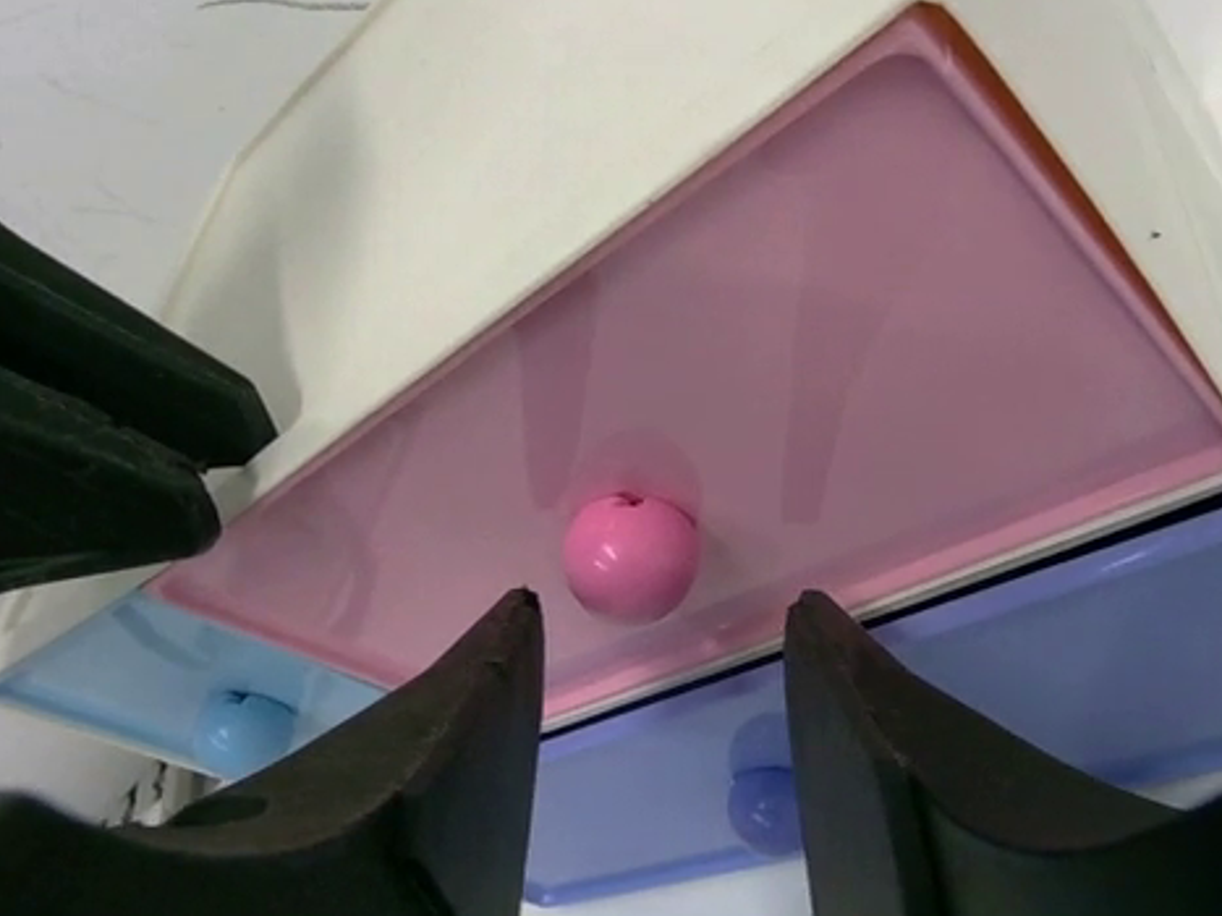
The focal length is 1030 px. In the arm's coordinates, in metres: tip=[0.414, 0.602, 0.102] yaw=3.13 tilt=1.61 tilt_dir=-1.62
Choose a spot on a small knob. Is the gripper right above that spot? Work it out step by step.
Small knob: pixel (631, 545)
Going straight down, the gripper lands at: (664, 615)
Gap right in the image ≈ 0.009 m (measured parallel to the ground, though from here the point appears left of the landing spot)
Gap up in the image ≈ -0.002 m
Image right, in the arm's axes = (cos(yaw), sin(yaw)) = (cos(3.13), sin(3.13)) = (-1.000, 0.012)
Image up, in the arm's axes = (-sin(yaw), cos(yaw)) = (-0.012, -1.000)
Move = gap right × image right + gap up × image up = 0.009 × (-1.000, 0.012) + (-0.002) × (-0.012, -1.000) = (-0.009, 0.002) m
Target = tip + move = (0.414, 0.602) + (-0.009, 0.002) = (0.405, 0.604) m
Distance to move = √((-0.009)² + 0.002²) = 0.009 m
Lined up (within 0.02 m)? 0.009 < 0.02, so yes
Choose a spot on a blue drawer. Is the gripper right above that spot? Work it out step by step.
Blue drawer: pixel (1207, 642)
Going straight down, the gripper lands at: (664, 615)
Gap right in the image ≈ 0.057 m
Gap up in the image ≈ -0.003 m
Image right, in the arm's axes = (cos(yaw), sin(yaw)) = (cos(3.13), sin(3.13)) = (-1.000, 0.012)
Image up, in the arm's axes = (-sin(yaw), cos(yaw)) = (-0.012, -1.000)
Move = gap right × image right + gap up × image up = 0.057 × (-1.000, 0.012) + (-0.003) × (-0.012, -1.000) = (-0.057, 0.004) m
Target = tip + move = (0.414, 0.602) + (-0.057, 0.004) = (0.357, 0.606) m
Distance to move = √((-0.057)² + 0.004²) = 0.057 m
Lined up (within 0.02 m)? 0.057 ≥ 0.02, so no
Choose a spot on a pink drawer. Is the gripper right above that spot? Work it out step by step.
Pink drawer: pixel (877, 349)
Going straight down, the gripper lands at: (664, 615)
Gap right in the image ≈ 0.052 m
Gap up in the image ≈ -0.001 m
Image right, in the arm's axes = (cos(yaw), sin(yaw)) = (cos(3.13), sin(3.13)) = (-1.000, 0.012)
Image up, in the arm's axes = (-sin(yaw), cos(yaw)) = (-0.012, -1.000)
Move = gap right × image right + gap up × image up = 0.052 × (-1.000, 0.012) + (-0.001) × (-0.012, -1.000) = (-0.052, 0.002) m
Target = tip + move = (0.414, 0.602) + (-0.052, 0.002) = (0.362, 0.604) m
Distance to move = √((-0.052)² + 0.002²) = 0.052 m
Lined up (within 0.02 m)? 0.052 ≥ 0.02, so no
